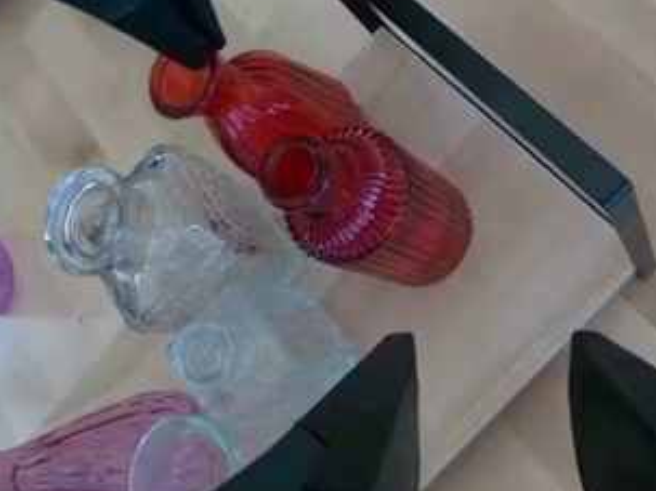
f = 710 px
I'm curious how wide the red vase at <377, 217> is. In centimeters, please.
5.5 centimeters.
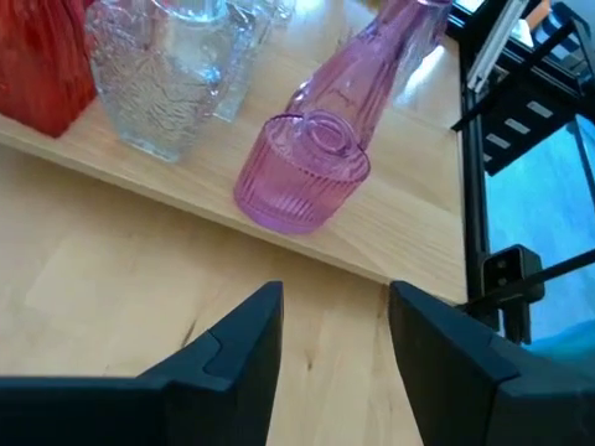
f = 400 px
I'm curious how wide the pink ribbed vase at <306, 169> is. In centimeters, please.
8.5 centimeters.
